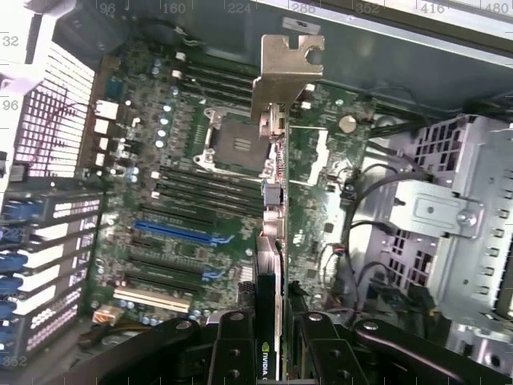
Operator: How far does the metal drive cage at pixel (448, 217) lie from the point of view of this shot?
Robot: 0.298 metres
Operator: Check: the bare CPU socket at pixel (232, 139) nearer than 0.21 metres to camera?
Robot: no
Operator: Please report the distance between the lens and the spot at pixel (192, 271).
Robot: 0.371 metres
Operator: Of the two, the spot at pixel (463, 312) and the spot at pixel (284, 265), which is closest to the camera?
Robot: the spot at pixel (284, 265)
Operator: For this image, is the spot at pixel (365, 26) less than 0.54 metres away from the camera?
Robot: yes
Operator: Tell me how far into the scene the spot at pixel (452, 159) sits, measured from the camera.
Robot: 0.310 metres
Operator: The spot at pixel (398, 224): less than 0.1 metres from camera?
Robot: no
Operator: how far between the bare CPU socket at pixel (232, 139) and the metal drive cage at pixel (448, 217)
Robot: 0.237 metres
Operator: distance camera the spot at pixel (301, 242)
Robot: 0.376 metres
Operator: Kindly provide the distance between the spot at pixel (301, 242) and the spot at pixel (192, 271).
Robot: 0.132 metres
